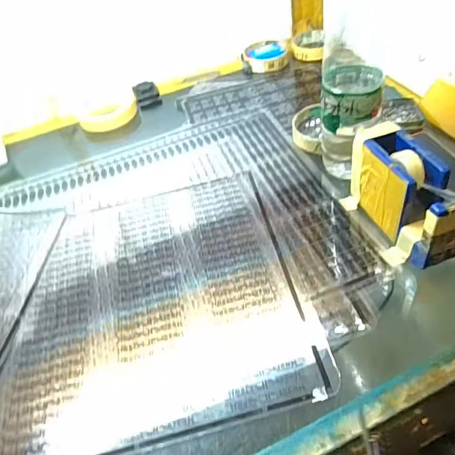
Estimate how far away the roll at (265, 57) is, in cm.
73.3
